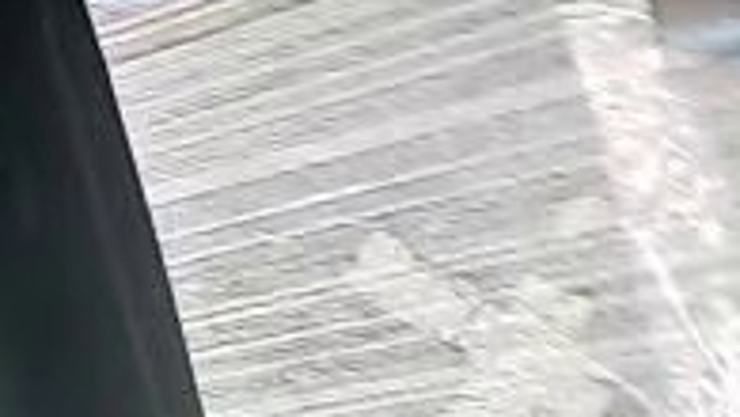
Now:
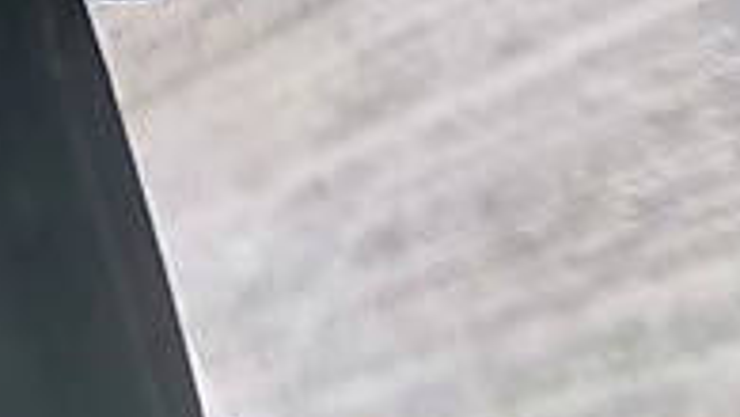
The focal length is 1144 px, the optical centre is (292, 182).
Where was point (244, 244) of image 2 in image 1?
out of view
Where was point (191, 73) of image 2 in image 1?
out of view
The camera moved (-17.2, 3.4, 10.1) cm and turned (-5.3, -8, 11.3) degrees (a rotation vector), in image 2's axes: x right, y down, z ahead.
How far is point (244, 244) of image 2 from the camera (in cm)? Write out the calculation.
In image 1: out of view, so can't triangulate
Depth by eye ≈ 75.0 cm
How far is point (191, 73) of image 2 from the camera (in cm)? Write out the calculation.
In image 1: out of view, so can't triangulate
Depth by eye ≈ 72.2 cm
